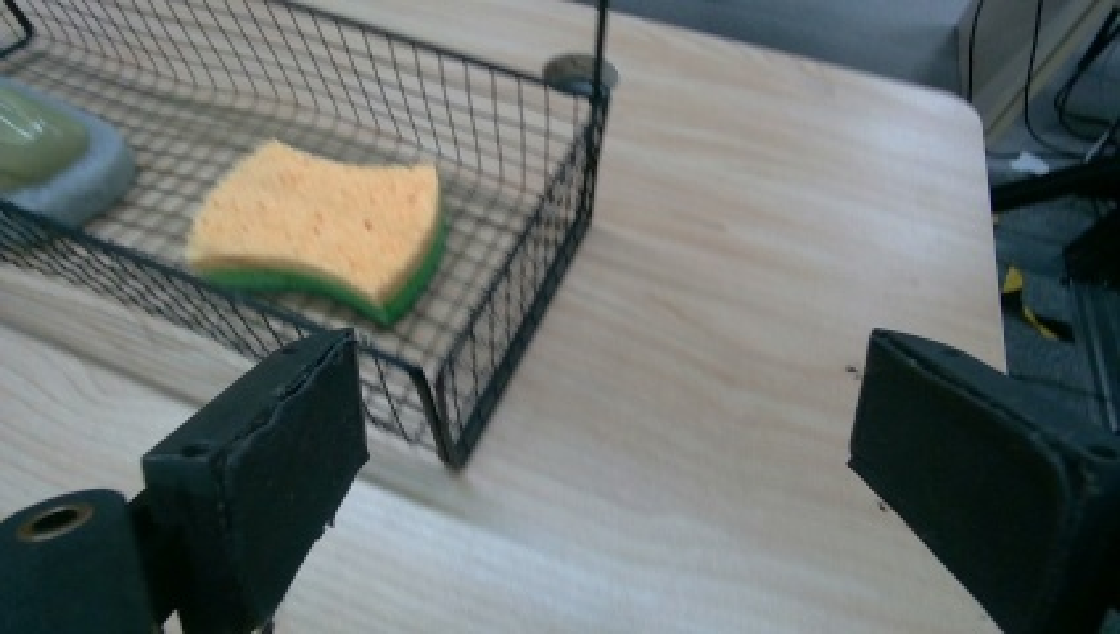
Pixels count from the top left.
[request] Give me a length estimate for the sponge located at (313, 225). Answer in a sentence.
[reply] Physically, the sponge located at (313, 225) is about 10.4 centimetres in length.
[request] which one is more distant the basket located at (212, 75) or the sponge located at (313, 225)
Answer in a sentence.
[reply] Of the two, the basket located at (212, 75) and the sponge located at (313, 225), the farther is the basket.
